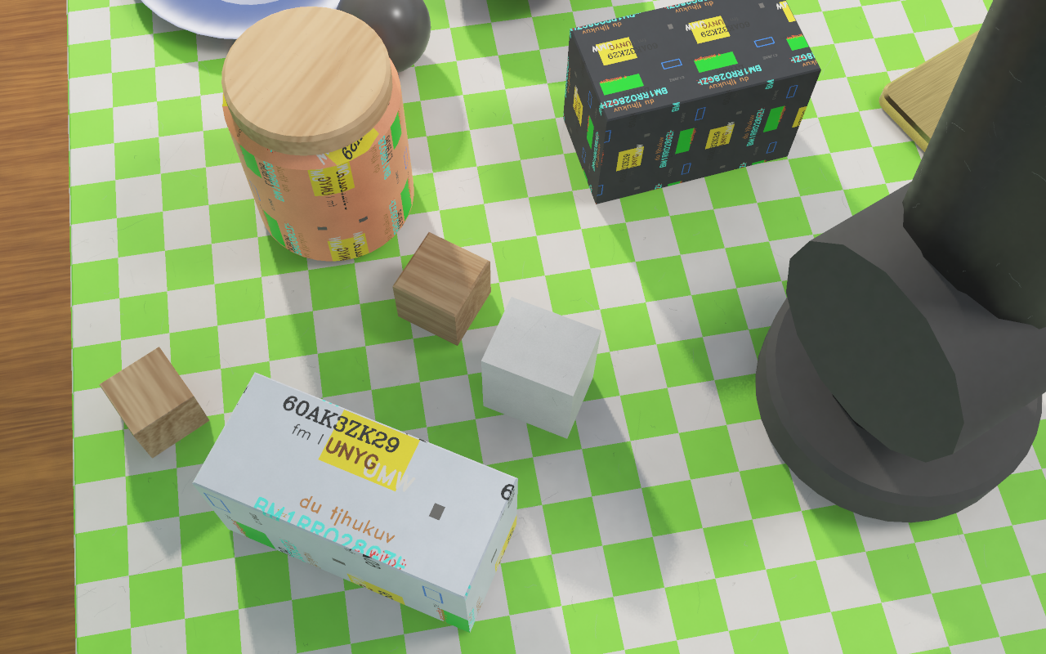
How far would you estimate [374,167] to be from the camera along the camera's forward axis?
1.897 feet

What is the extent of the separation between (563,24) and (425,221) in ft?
0.539

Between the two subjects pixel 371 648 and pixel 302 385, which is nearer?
pixel 371 648

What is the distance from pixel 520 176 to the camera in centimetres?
67.2

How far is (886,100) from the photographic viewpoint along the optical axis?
27.03 inches

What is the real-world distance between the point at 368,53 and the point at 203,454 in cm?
22.1

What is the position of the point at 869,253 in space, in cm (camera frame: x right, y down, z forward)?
(13.7, -2.9, 45.5)

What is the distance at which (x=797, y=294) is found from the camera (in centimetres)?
51.9

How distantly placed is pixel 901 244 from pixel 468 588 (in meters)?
0.228

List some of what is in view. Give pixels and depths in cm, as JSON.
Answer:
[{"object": "jar", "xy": [319, 132], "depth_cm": 54.2}]

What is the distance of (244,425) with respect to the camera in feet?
1.715

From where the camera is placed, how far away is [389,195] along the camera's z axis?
61.1 centimetres

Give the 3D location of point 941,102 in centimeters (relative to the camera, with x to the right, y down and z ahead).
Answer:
(24.8, -13.3, 68.4)

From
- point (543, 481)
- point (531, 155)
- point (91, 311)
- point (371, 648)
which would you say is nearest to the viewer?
point (371, 648)

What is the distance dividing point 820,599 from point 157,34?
0.508 metres

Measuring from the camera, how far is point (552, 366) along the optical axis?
556mm

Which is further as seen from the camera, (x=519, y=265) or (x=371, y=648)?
(x=519, y=265)

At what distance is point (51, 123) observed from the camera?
4.787 feet
